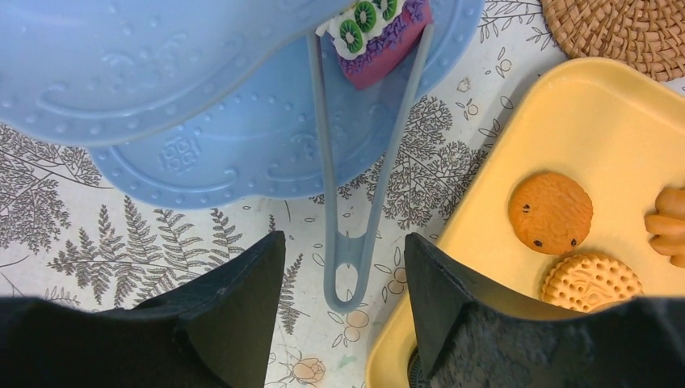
The tray seen at <595, 128> - right of the hand or not? True or false? Answer: true
How far must the fingertips go to be at the top tier, in centimeters? Answer: roughly 10 cm
How far must I push the gripper forward so the fingertips line up with the tray seen at <595, 128>, in centimeters? Answer: roughly 6 cm
